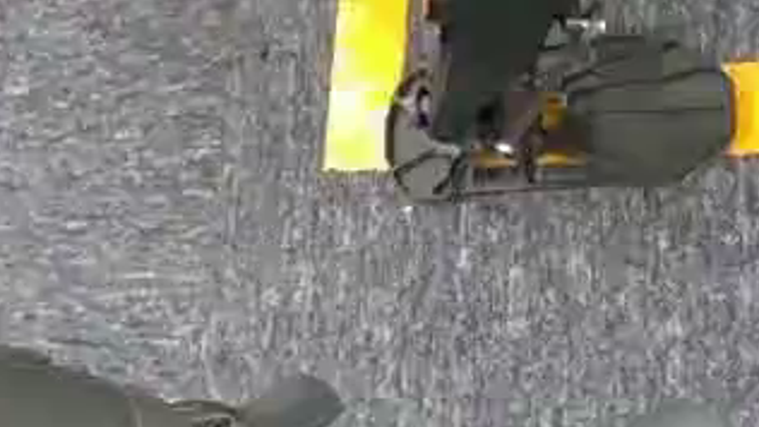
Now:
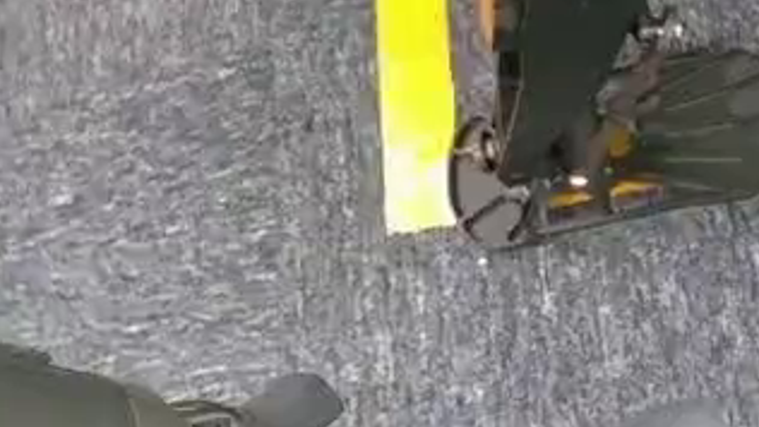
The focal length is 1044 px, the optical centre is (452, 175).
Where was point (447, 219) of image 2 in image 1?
[381, 164]
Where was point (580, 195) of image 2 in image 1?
[505, 160]
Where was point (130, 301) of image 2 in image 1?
[72, 198]
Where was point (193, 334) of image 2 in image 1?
[127, 239]
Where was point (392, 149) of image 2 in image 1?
[338, 90]
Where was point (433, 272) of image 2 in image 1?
[361, 212]
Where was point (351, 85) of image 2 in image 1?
[310, 19]
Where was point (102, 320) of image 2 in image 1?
[42, 213]
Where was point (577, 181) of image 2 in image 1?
[503, 147]
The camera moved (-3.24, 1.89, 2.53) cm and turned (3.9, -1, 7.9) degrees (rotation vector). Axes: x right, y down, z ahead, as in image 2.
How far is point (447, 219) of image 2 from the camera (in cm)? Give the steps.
Same point in image 1: (381, 164)
Lens distortion: small
With the camera's turn undone = (381, 164) rotated by (-3.9, 1, -7.9) degrees = (403, 244)
Disparity in x = 403 - 447 = -44 px
Pixels from centre = 403 - 452 = -49 px
Depth = (focal length * move right - pixels from centre * move ahead) / disparity = (1044 * (-3.24) - (-49) * 2.53) / (-44) = (-3382.56 - (-123.97)) / (-44) = -3258.59 / (-44) = 74.1 cm
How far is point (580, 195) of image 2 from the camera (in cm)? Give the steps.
Same point in image 1: (505, 160)
Lens distortion: small
With the camera's turn undone = (505, 160) rotated by (-3.9, 1, -7.9) degrees = (526, 222)
Disparity in x = 526 - 580 = -54 px
Pixels from centre = 526 - 452 = 74 px
Depth = (focal length * move right - pixels from centre * move ahead) / disparity = (1044 * (-3.24) - 74 * 2.53) / (-54) = (-3382.56 - 187.22) / (-54) = -3569.78 / (-54) = 66.1 cm
